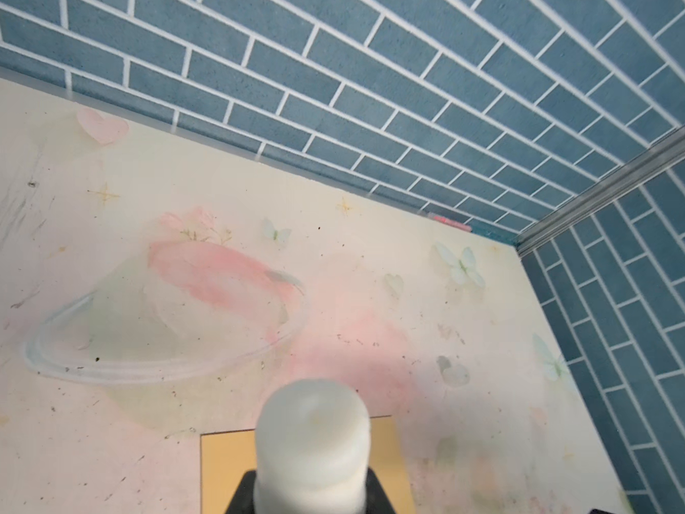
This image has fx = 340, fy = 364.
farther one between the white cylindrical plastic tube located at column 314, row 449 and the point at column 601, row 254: the point at column 601, row 254
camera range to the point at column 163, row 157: 0.412 meters
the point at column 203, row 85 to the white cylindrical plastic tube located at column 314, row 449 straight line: 0.484 meters
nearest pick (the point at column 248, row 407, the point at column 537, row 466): the point at column 248, row 407
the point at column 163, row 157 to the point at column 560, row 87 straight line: 0.552 meters
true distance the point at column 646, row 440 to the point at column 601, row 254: 0.313 meters
